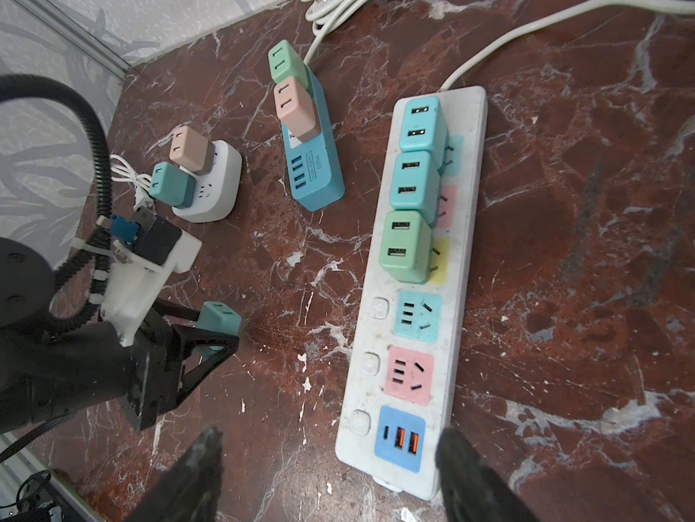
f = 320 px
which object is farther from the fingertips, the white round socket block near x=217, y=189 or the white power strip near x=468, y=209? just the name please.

The white round socket block

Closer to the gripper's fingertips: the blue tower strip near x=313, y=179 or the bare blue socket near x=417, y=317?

The bare blue socket

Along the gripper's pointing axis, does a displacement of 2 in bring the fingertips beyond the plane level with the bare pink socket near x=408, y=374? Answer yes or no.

No

